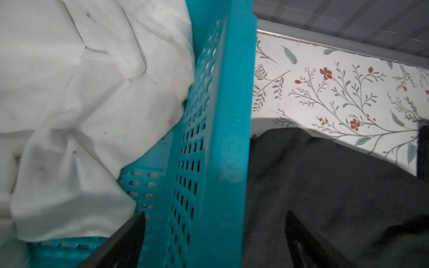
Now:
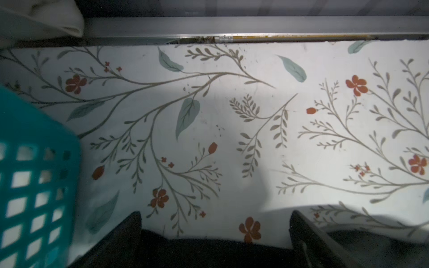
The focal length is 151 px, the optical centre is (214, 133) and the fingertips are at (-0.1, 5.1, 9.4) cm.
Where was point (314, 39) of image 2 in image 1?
[304, 42]
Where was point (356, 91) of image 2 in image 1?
[325, 77]
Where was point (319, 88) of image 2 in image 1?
[304, 69]
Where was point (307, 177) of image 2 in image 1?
[291, 119]
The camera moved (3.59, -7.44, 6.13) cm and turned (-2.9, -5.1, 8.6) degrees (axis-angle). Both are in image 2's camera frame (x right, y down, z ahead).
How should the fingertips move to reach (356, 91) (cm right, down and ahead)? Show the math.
Match in image 1: (325, 77)
Lens distortion: small
Corrected for the turn = (325, 77) rotated by (2.9, 5.1, -8.6) degrees = (339, 45)
Parallax in y = 45 - 91 = -46 px
Pixels from centre = 45 - 133 = -88 px
Depth = (focal length · move down - pixels from centre · move ahead) / parallax = (151 · (-7.44) - (-88) · 6.13) / (-46) = (-1123.44 - (-539.44)) / (-46) = -584 / (-46) = 12.7 cm
Right of the camera ≈ 12.0 cm
Down from the camera ≈ -3.3 cm
From the fingertips = (right, down, depth) - fingertips = (12.0, -3.3, 12.7) - (-0.1, 5.1, 9.4) = (12.1, -8.4, 3.3) cm
Between the fingers? no
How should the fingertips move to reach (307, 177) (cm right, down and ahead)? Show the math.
Match in image 1: (291, 119)
Lens distortion: small
Corrected for the turn = (291, 119) rotated by (2.9, 5.1, -8.6) degrees = (306, 97)
Parallax in y = 97 - 177 = -80 px
Pixels from centre = 97 - 133 = -36 px
Depth = (focal length · move down - pixels from centre · move ahead) / parallax = (151 · (-7.44) - (-36) · 6.13) / (-80) = (-1123.44 - (-220.68)) / (-80) = -902.76 / (-80) = 11.3 cm
Right of the camera ≈ 7.0 cm
Down from the camera ≈ 3.1 cm
From the fingertips = (right, down, depth) - fingertips = (7.0, 3.1, 11.3) - (-0.1, 5.1, 9.4) = (7.1, -2.0, 1.9) cm
Between the fingers? no
